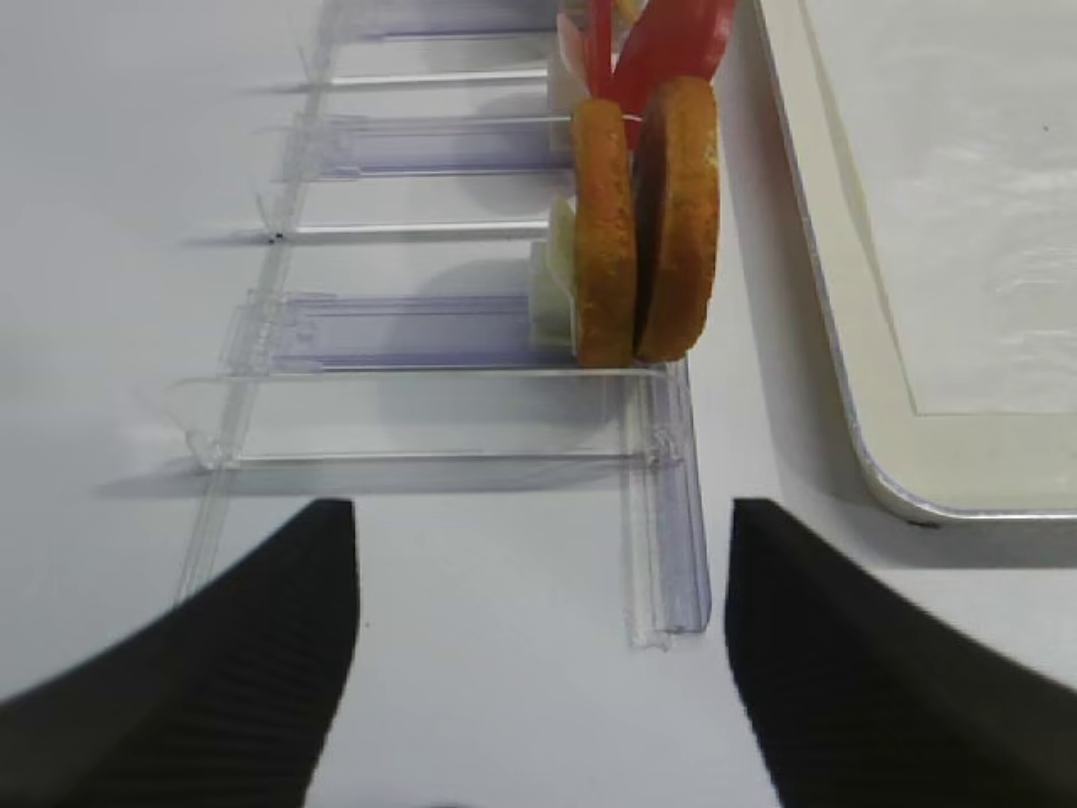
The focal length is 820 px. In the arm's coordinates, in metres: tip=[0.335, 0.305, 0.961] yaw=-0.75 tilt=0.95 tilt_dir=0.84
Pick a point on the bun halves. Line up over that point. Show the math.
Bun halves: at (648, 221)
Spot straight below the gripper: (558, 737)
Offset right in the image ≈ 0.034 m
Offset up in the image ≈ 0.148 m
Image right, in the arm's axes = (cos(yaw), sin(yaw)) = (cos(-0.75), sin(-0.75)) = (0.732, -0.682)
Image up, in the arm's axes = (-sin(yaw), cos(yaw)) = (0.682, 0.732)
Move = offset right · image right + offset up · image up = 0.034 · (0.732, -0.682) + 0.148 · (0.682, 0.732) = (0.126, 0.085) m
Target = tip + move = (0.335, 0.305) + (0.126, 0.085) = (0.461, 0.390) m
Distance to move = √(0.126² + 0.085²) = 0.152 m
Lined up to begin with (within 0.02 m)? 0.152 ≥ 0.02, so no
